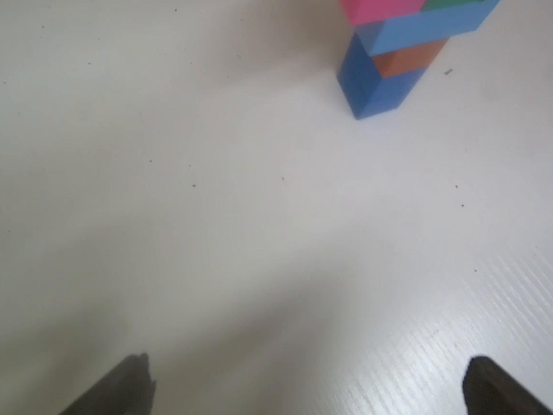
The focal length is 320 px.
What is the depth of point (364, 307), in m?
0.159
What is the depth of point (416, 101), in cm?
20.3
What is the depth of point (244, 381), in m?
0.140
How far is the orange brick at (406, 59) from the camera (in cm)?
16.5
